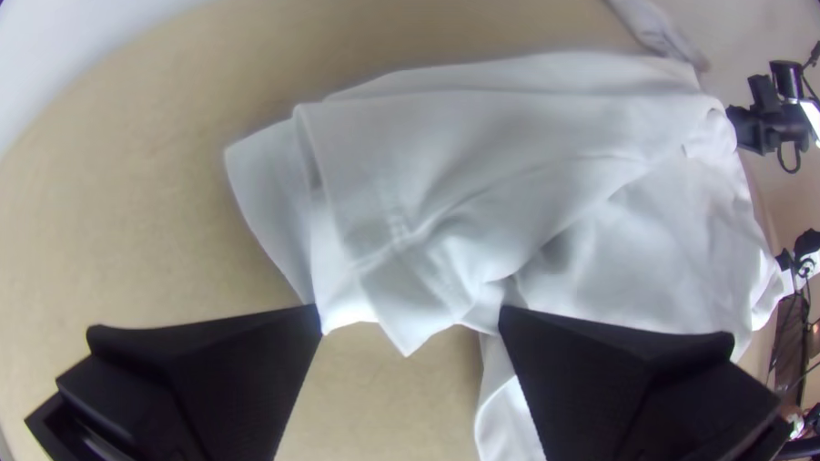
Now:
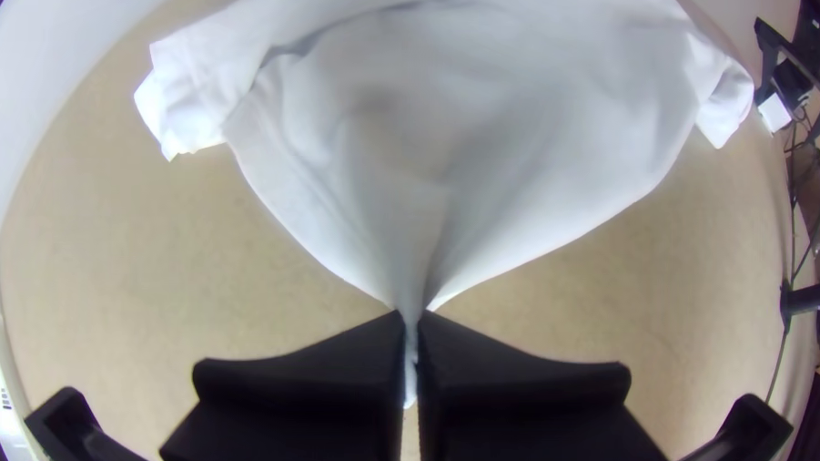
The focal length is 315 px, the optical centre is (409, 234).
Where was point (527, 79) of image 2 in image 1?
[675, 299]
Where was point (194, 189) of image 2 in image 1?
[373, 365]
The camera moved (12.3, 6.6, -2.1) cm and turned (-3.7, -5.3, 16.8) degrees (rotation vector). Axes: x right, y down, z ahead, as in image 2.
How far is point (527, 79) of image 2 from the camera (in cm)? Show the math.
Match in image 1: (675, 299)
Lens distortion: too large to triangulate
Depth ≈ 15.1 cm
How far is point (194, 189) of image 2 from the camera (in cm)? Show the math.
Match in image 1: (373, 365)
Lens distortion: too large to triangulate
Depth ≈ 13.5 cm
